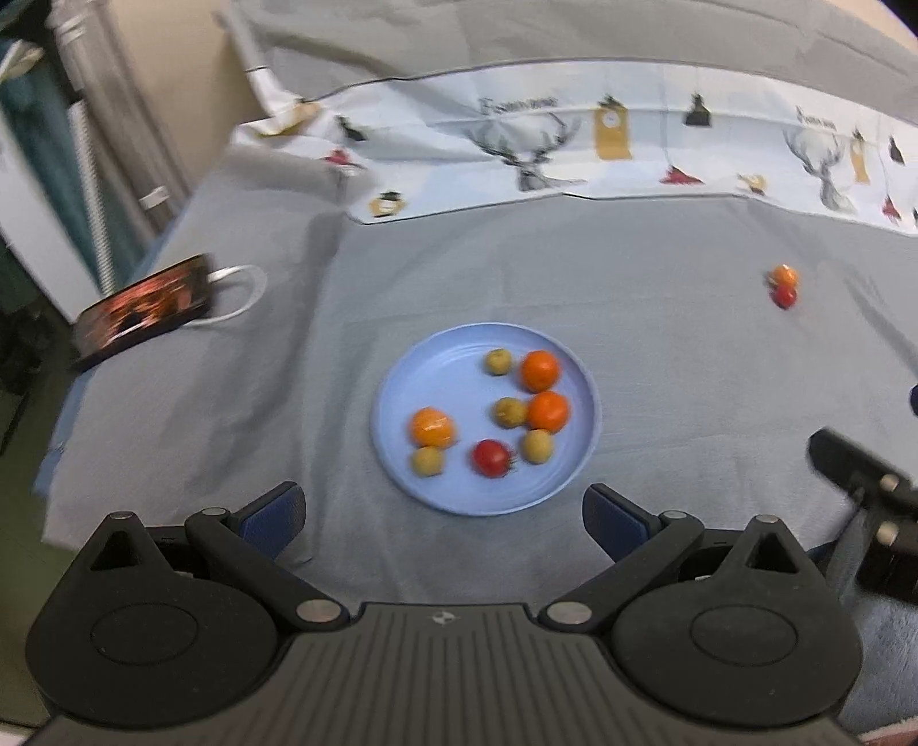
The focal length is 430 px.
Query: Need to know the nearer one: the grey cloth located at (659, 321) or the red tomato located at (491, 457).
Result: the red tomato
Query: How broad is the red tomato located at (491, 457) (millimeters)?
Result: 33 mm
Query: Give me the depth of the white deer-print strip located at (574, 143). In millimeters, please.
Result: 602 mm
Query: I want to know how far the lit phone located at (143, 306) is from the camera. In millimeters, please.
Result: 290 mm
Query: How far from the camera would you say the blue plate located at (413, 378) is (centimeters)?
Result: 40.5 cm
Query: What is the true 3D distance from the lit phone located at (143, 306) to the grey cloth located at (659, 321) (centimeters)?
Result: 50.3 cm
